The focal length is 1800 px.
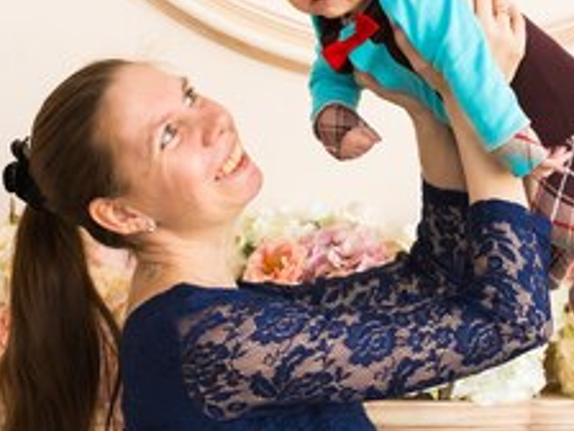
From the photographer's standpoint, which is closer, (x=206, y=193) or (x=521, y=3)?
(x=206, y=193)

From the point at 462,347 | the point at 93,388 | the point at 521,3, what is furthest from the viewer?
the point at 521,3

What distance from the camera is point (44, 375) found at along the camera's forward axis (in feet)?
6.48

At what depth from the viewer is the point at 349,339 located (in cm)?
172

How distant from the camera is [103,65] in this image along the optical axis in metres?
1.86

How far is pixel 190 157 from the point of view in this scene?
5.96 ft

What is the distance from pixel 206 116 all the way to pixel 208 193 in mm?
83

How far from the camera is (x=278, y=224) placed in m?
2.72

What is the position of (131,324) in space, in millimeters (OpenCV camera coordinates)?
(-158, 111, 1836)

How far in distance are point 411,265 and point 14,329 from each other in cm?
44

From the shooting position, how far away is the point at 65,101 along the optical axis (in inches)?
72.9

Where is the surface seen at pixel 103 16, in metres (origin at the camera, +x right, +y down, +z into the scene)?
(-0.31, -0.33, 2.98)

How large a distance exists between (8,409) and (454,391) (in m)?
0.81

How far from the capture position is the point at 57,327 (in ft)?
6.47

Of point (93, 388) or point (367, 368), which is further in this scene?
point (93, 388)

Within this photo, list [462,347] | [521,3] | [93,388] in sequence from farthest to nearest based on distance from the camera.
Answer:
[521,3] → [93,388] → [462,347]

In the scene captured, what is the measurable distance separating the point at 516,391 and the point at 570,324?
0.13 metres

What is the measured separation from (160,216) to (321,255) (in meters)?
0.80

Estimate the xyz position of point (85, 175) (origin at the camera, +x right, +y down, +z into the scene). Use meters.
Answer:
(-0.21, -0.04, 1.84)

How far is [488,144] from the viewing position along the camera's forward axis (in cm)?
171

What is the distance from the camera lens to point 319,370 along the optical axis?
171cm

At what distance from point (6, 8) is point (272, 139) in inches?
19.5
